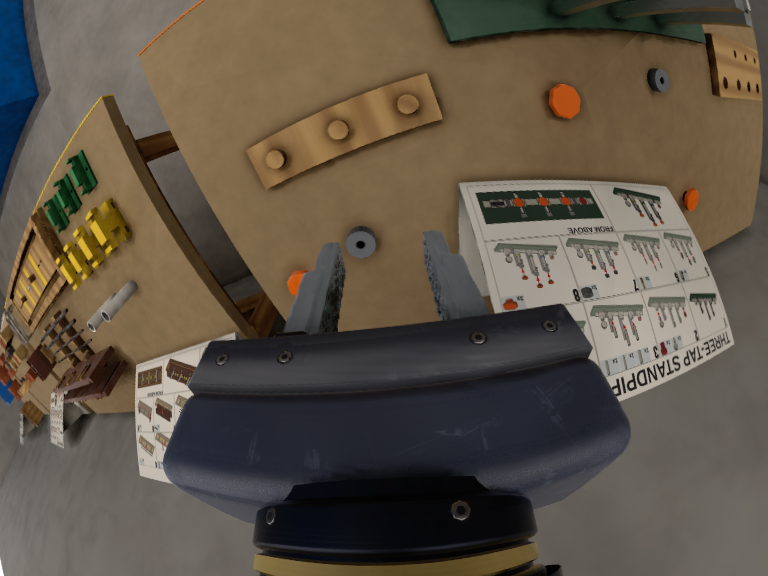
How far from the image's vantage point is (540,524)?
26.2 centimetres

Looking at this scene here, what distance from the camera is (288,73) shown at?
274 mm

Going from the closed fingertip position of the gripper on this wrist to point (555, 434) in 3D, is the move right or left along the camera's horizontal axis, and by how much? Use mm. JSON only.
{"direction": "right", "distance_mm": 34}

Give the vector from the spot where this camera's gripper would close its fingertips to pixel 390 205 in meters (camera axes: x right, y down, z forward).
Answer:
(0.009, -0.090, 0.218)

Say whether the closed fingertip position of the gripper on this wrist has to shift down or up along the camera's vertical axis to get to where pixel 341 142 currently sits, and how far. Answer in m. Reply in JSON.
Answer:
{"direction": "up", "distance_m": 0.154}

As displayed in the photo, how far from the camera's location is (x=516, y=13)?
0.697 feet

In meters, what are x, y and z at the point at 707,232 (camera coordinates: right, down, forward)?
(0.776, -0.133, 0.384)

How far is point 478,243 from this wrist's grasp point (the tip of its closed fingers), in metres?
0.19

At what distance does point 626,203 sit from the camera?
1.063 ft

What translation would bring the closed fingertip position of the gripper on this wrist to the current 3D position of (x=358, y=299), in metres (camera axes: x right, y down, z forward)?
(-0.040, 0.039, 0.306)

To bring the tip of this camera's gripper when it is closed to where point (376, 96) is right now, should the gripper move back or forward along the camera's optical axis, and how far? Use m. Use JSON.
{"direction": "forward", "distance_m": 0.126}

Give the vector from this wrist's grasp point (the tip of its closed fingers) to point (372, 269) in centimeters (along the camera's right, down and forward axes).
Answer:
(-1.7, -0.7, 27.4)

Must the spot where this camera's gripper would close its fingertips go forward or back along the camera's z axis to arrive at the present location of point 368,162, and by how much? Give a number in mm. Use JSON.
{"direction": "forward", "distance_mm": 184}

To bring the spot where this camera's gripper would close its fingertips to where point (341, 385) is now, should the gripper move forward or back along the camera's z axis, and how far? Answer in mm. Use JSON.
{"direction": "back", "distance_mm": 98}

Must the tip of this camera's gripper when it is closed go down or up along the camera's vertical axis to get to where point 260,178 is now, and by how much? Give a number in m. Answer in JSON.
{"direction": "up", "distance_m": 0.122}

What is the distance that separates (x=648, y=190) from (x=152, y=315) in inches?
38.29

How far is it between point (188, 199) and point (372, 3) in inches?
50.08

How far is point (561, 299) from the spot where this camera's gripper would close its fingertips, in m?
0.23

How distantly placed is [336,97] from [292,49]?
0.284ft

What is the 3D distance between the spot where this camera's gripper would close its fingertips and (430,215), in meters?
0.25
